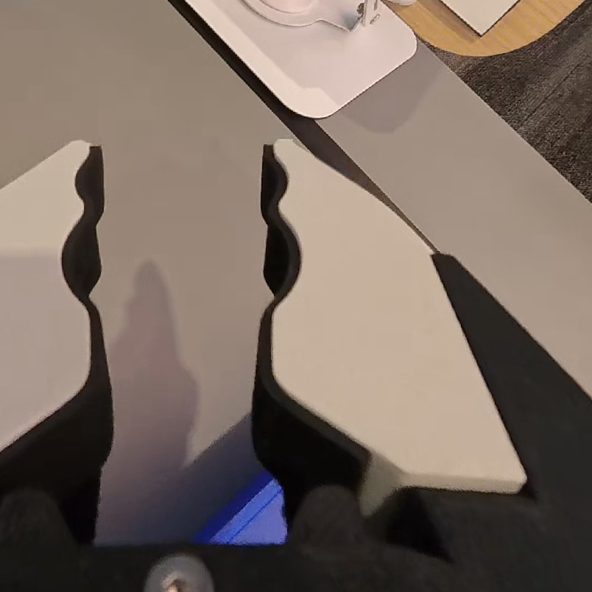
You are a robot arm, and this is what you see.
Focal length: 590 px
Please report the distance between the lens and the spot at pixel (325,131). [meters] about 0.443 meters
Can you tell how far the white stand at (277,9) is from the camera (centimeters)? about 45.0 centimeters
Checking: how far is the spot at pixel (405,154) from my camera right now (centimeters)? about 46.7 centimeters
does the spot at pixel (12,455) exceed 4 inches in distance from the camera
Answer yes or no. no
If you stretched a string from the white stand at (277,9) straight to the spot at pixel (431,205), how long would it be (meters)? about 0.196 meters
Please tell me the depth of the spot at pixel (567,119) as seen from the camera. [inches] about 68.5 inches
